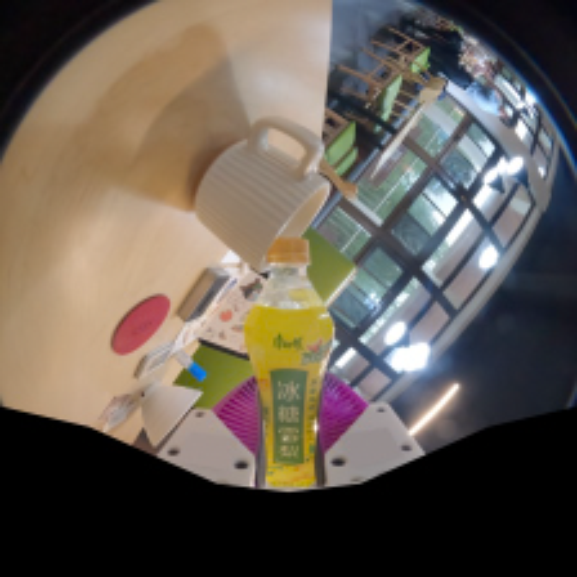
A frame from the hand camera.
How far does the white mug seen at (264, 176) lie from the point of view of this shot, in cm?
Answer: 13.0 centimetres.
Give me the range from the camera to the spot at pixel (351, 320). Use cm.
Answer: 300.2 centimetres.
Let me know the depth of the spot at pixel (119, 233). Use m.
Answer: 0.108 metres.
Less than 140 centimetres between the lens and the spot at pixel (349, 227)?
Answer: No.
